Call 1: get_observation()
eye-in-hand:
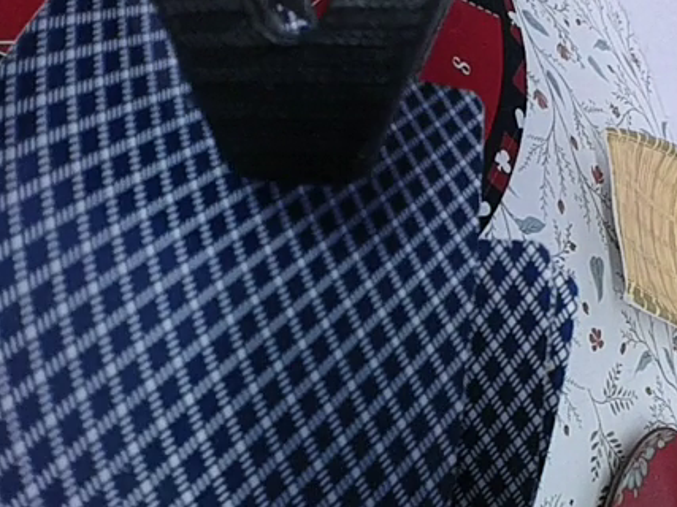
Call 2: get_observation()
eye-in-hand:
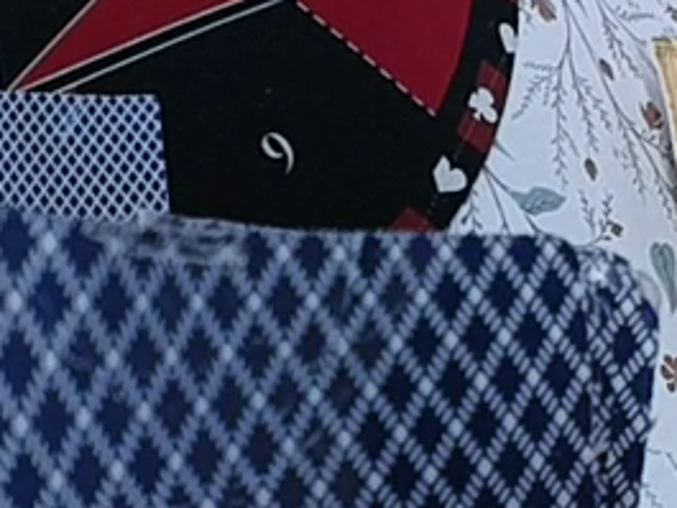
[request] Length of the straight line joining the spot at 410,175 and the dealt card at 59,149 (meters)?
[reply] 0.121 metres
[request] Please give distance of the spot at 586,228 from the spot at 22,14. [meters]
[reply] 0.227 metres
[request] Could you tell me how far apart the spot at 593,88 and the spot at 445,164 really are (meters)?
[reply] 0.109 metres
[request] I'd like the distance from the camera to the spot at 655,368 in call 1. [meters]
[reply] 0.368 metres
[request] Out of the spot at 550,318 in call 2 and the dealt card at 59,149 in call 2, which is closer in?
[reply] the spot at 550,318 in call 2
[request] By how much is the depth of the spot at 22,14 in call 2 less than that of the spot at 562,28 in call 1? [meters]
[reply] 0.155 metres
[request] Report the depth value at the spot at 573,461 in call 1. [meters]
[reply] 0.299 metres
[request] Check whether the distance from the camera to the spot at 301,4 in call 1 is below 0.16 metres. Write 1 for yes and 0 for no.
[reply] 1
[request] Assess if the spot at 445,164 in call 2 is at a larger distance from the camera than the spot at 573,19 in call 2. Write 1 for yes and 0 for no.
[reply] 0
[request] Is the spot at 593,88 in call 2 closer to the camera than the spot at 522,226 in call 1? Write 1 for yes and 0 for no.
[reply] 0
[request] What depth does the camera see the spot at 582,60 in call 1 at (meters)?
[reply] 0.404 metres
